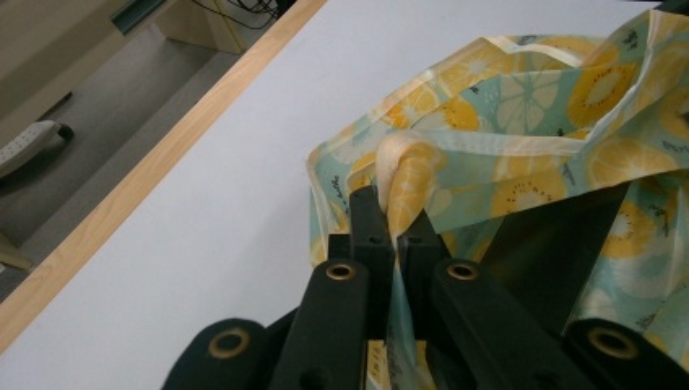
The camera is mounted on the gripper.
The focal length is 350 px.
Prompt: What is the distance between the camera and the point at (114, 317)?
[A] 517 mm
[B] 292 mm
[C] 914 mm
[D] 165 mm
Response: B

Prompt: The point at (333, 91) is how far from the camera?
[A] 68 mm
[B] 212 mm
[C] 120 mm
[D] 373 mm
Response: D

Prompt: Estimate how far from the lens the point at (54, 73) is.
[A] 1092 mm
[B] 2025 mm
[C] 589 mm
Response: A

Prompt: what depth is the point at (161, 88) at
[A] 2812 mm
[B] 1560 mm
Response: B

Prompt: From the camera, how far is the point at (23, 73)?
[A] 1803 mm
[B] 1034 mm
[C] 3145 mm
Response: B

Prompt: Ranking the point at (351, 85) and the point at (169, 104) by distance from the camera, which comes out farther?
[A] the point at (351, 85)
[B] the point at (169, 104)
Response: B

